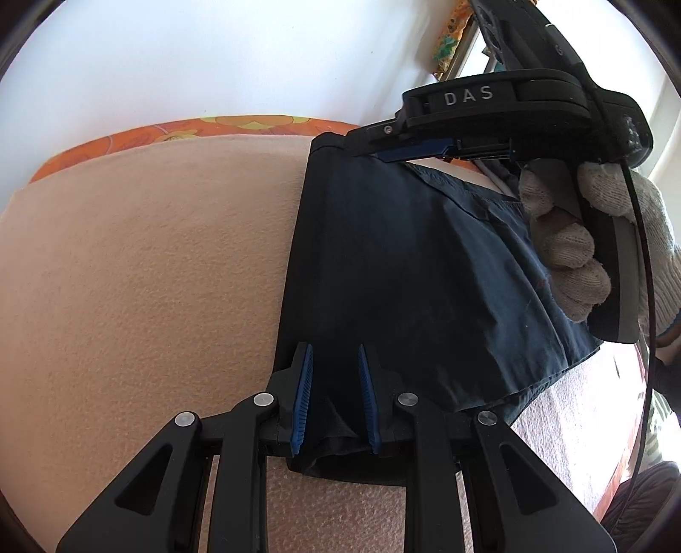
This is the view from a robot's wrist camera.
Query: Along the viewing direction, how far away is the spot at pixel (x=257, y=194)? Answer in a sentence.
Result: It's about 204 millimetres away.
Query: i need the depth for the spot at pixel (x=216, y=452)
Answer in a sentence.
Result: I'd say 63 millimetres.
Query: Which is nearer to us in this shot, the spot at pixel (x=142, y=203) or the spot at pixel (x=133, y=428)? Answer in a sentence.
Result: I'd say the spot at pixel (x=133, y=428).
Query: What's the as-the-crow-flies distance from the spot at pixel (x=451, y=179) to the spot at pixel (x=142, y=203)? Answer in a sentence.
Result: I'd say 328 millimetres.
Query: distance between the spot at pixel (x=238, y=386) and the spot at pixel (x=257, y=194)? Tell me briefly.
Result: About 154 millimetres.
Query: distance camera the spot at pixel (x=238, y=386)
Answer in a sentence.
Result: The spot at pixel (x=238, y=386) sits about 112 millimetres away.
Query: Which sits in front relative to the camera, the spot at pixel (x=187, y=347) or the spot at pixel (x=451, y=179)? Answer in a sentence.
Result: The spot at pixel (x=187, y=347) is closer to the camera.
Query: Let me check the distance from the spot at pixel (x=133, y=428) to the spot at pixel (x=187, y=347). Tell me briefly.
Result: roughly 55 millimetres
